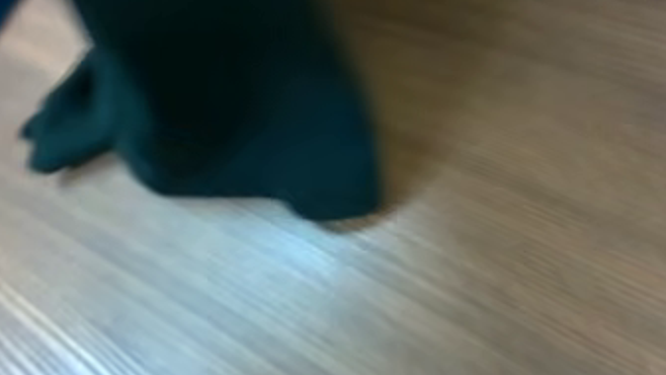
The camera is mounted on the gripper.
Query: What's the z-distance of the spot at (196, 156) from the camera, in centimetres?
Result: 33.2
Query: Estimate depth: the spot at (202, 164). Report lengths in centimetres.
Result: 33.8
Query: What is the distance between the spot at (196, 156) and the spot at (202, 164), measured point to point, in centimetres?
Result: 0.7
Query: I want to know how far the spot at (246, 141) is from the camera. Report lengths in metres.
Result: 0.327
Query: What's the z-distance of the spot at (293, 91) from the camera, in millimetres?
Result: 314
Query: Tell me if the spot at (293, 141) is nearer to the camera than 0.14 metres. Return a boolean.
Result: False
